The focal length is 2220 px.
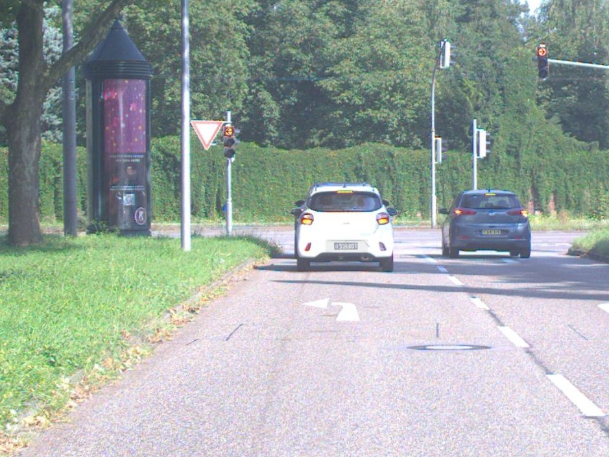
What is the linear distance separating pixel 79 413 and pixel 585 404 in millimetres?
3429

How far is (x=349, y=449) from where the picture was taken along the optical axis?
12.5m

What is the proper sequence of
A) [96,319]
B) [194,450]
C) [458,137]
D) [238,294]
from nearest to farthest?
[194,450] < [96,319] < [238,294] < [458,137]

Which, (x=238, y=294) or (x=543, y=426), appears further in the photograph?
(x=238, y=294)

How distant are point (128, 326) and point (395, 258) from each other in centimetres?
1903

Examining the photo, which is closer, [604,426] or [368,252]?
[604,426]

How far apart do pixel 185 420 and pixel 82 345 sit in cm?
251

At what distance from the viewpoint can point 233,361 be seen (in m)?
18.7

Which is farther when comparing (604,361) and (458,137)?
(458,137)

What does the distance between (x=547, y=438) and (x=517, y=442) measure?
0.60 feet

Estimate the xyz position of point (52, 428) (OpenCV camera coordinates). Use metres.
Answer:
(-1.53, 1.20, 13.52)

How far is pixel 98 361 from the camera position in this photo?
54.8ft

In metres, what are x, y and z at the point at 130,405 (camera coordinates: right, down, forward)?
(-1.17, 1.18, 14.93)

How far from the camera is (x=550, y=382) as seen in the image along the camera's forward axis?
16585 mm

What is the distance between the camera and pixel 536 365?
58.5 feet

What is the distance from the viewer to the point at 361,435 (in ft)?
42.5

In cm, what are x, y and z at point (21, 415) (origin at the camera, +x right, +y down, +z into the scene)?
(-164, 107, 1296)

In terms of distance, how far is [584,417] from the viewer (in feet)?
46.5

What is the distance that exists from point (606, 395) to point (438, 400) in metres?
1.23

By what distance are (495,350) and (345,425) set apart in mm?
6209

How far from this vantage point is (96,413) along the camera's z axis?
47.3 feet

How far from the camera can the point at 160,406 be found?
14.9 metres

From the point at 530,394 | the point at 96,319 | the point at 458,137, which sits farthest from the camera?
the point at 458,137
